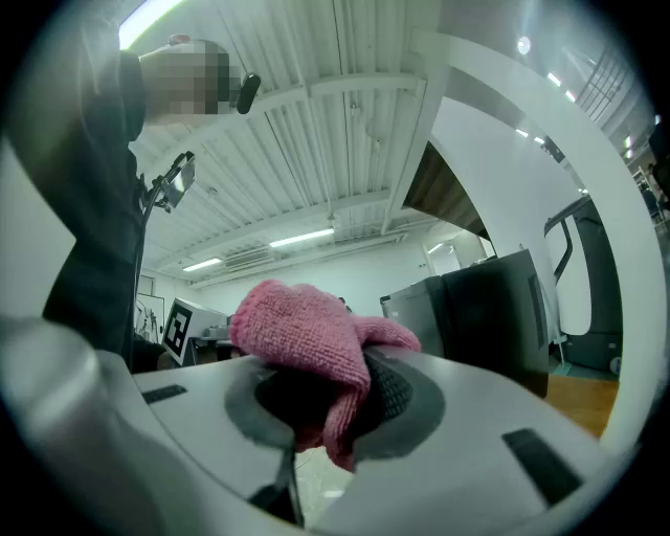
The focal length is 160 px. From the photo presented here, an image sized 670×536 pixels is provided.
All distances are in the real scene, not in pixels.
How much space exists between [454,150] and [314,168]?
63.70 inches

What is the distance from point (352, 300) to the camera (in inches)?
142.04

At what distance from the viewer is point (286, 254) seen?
12.806 ft

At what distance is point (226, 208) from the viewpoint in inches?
83.30

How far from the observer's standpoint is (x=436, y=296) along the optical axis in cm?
27.4

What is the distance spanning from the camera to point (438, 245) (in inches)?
148.06

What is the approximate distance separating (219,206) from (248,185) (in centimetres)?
64.1

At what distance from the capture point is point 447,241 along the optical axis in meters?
3.756

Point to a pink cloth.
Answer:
(305, 340)

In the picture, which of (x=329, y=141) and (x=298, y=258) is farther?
(x=298, y=258)

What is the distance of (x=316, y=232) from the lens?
2.706 m

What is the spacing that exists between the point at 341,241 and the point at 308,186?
1978 millimetres

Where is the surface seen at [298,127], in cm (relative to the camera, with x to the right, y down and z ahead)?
(-33.1, -137.6, 128.8)

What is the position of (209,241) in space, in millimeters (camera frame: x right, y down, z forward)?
(-2387, -430, 2639)

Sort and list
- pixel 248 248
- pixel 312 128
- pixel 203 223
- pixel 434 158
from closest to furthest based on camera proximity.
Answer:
pixel 312 128
pixel 434 158
pixel 203 223
pixel 248 248

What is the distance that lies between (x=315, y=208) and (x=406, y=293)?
94.06 inches

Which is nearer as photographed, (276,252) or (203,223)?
(203,223)

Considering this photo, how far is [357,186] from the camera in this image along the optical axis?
2306 mm
